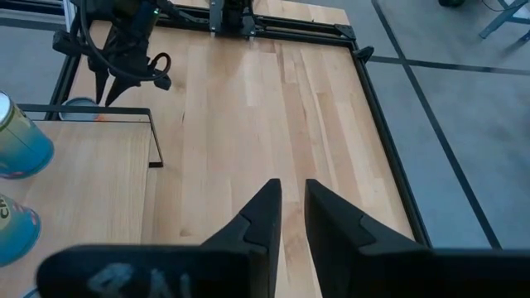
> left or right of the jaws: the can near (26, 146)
left
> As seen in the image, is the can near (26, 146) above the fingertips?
yes
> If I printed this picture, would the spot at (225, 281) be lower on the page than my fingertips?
yes
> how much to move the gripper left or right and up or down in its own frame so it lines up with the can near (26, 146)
left by 28.1 cm, then down by 4.9 cm
